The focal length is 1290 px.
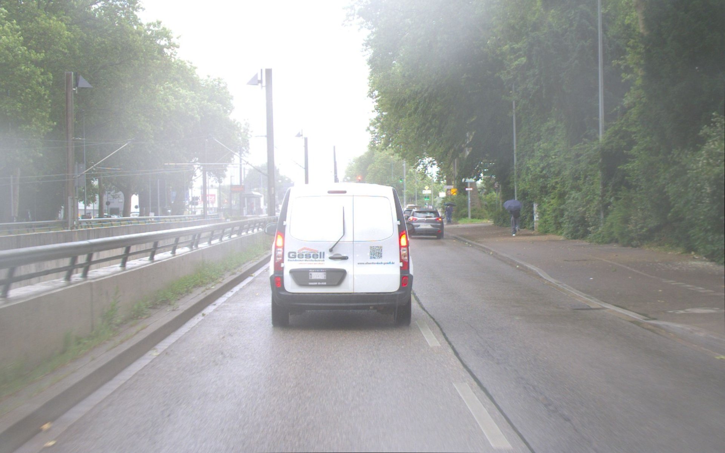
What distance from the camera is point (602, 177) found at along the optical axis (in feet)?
161

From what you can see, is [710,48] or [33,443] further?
[710,48]

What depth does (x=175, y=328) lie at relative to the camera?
48.9 feet

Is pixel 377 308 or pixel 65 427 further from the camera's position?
pixel 377 308

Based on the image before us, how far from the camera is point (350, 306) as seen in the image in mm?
14910

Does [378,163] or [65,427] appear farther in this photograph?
[378,163]

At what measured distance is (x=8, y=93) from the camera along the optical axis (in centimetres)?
7980

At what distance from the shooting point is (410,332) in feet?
50.0

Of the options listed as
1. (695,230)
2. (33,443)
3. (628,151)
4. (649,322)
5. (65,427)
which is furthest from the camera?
(628,151)

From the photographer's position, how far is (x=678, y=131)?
3229 centimetres

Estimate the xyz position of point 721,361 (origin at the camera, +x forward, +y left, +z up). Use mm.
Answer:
(13069, -3647, -1396)

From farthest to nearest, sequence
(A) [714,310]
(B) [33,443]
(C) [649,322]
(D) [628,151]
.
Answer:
(D) [628,151]
(A) [714,310]
(C) [649,322]
(B) [33,443]

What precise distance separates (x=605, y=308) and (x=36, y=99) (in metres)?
64.8

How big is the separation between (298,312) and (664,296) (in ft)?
27.7

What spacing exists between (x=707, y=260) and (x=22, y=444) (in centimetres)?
2503

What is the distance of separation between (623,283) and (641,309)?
5.42m

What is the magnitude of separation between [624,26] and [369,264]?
125 ft

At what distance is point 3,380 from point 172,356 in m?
3.75

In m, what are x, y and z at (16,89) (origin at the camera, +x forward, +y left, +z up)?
(78.55, 20.89, 8.00)

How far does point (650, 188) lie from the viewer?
42.1 m

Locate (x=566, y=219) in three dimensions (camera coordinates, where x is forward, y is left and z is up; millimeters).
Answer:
(56134, -8939, 125)

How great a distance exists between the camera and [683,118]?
31762 millimetres

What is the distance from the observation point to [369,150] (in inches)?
588
